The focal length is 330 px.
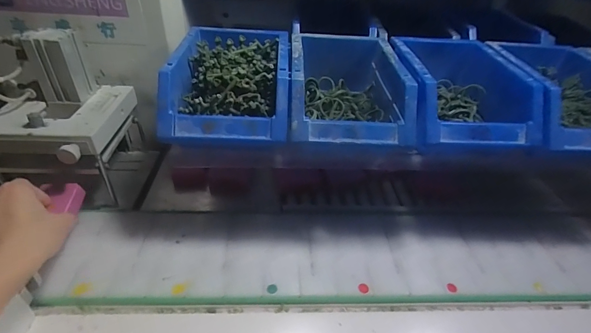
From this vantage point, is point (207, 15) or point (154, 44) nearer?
point (154, 44)

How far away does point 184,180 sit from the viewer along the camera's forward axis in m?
0.47

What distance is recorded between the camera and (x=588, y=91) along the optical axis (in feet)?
1.32

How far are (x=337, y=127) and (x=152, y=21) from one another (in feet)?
0.96

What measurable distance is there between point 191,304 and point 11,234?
0.533ft

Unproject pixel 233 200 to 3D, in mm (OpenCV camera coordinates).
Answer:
(-83, 46, 446)

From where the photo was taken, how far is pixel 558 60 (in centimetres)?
45.8

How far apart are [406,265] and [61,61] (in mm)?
455

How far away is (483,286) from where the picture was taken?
0.36 m

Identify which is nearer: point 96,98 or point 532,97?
point 532,97

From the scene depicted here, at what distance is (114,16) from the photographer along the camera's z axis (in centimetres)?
42.3

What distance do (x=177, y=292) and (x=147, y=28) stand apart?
0.33 metres

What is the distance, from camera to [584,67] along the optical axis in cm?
41.4

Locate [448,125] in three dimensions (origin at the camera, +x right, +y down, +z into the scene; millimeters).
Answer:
(155, -41, 336)

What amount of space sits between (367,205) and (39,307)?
38.1 cm

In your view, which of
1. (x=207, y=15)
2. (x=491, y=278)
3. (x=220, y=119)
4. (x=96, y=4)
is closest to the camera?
(x=220, y=119)

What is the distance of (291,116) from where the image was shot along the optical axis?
0.32m

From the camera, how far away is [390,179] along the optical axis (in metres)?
0.50

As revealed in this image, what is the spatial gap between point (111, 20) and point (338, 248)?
0.40 metres

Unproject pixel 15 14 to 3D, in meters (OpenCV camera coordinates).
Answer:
(-0.352, -0.190, 0.416)

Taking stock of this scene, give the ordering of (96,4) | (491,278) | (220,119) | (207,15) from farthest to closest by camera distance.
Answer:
1. (207,15)
2. (96,4)
3. (491,278)
4. (220,119)

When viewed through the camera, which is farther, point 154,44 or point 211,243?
point 154,44

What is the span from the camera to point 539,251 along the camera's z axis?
15.21 inches
